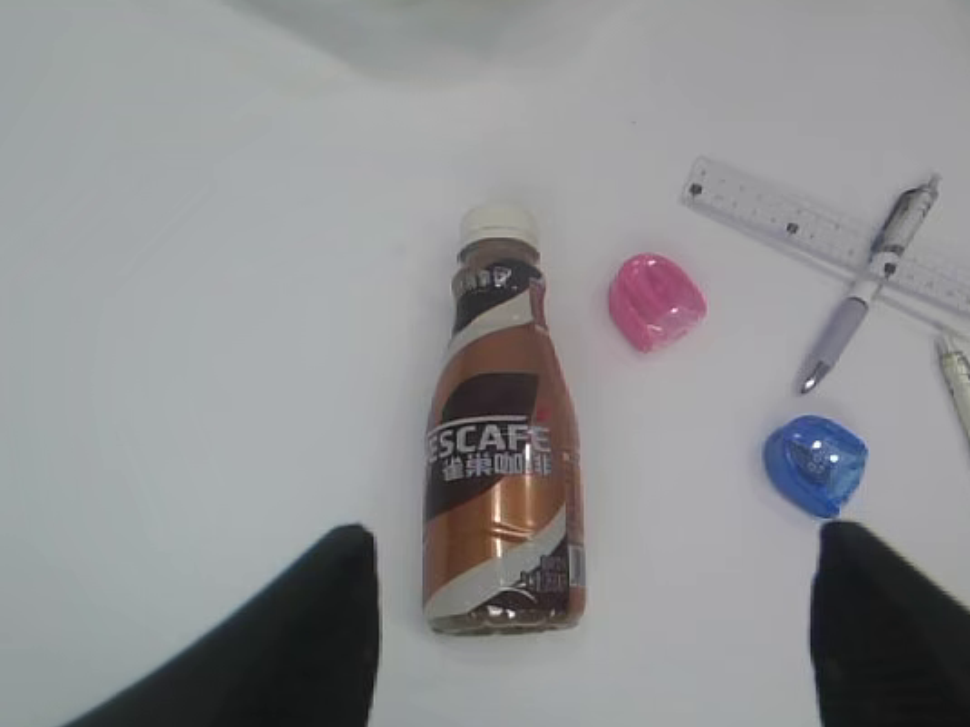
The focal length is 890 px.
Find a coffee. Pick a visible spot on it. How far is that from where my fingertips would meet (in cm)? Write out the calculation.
Where the fingertips would meet: pixel (597, 588), depth ≈ 12.0 cm
Coffee: pixel (503, 474), depth ≈ 30.3 cm
Ahead = object depth − fingertip depth = 30.3 − 12.0 = 18.3 cm
Right of the fingertips ≈ -2.9 cm
Down from the fingertips ≈ 0.9 cm
Straight-line distance = √(ahead² + right² + down²) = √(18.3² + (-2.9)² + 0.9²) = 18.6 cm
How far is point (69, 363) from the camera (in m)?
0.339
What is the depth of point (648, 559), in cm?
36.4
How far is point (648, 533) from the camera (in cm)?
36.7
